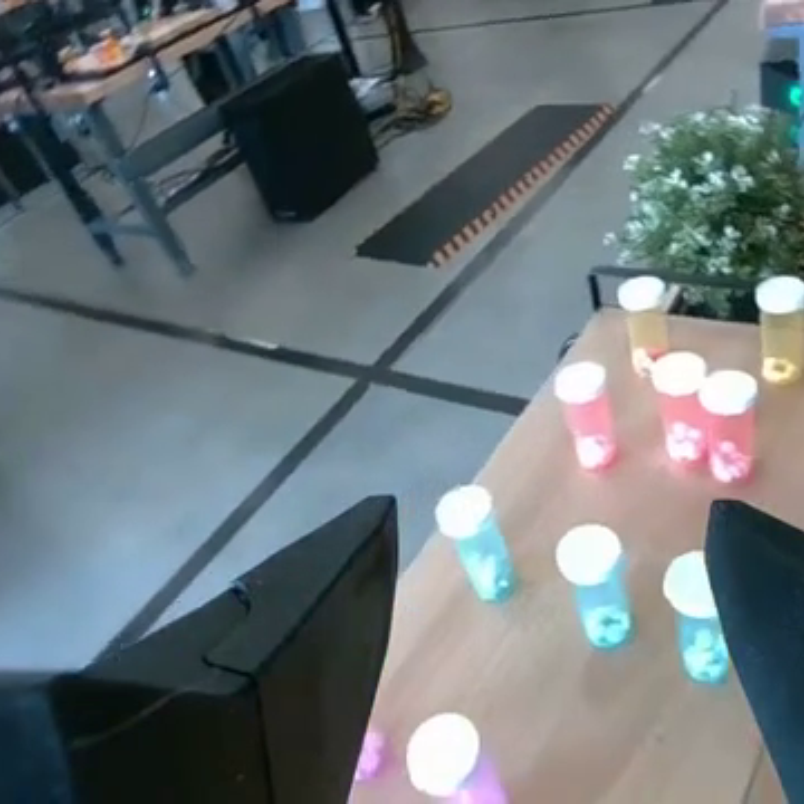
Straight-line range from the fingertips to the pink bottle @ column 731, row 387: 274 millimetres.
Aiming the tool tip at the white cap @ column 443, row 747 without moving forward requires 31 millimetres left and 144 millimetres down.
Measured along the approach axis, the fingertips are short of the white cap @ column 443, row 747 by 102 millimetres.
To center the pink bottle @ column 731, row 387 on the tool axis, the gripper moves 104 millimetres right and 58 millimetres down.
